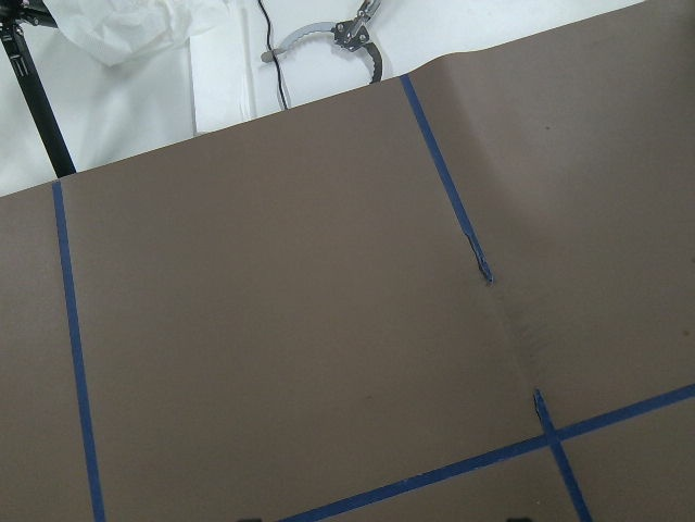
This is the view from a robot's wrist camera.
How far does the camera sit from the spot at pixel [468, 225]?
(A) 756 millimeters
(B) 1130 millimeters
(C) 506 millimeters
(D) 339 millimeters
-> (C) 506 millimeters
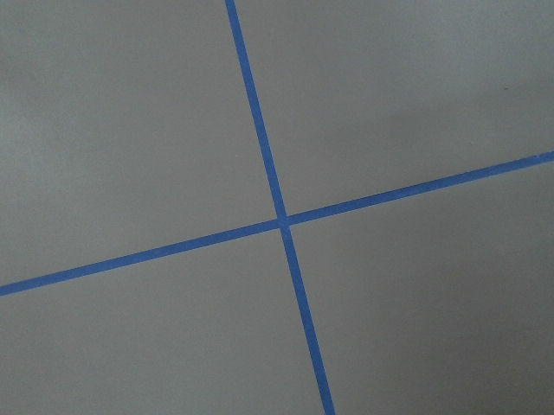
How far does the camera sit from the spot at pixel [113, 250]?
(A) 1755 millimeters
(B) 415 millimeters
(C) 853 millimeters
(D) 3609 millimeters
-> (B) 415 millimeters
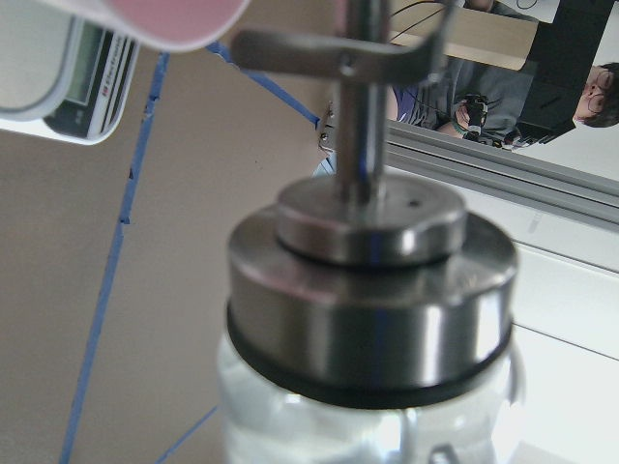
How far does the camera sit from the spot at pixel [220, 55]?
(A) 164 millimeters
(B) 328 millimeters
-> (B) 328 millimeters
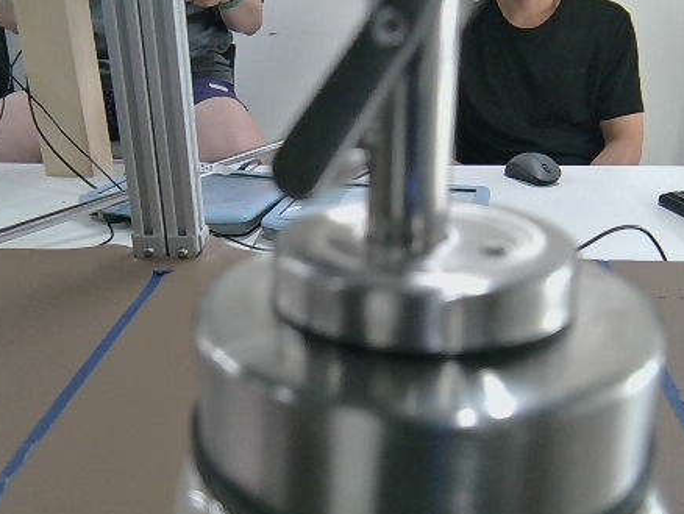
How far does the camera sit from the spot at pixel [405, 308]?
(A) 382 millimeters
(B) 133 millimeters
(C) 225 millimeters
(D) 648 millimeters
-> (C) 225 millimeters
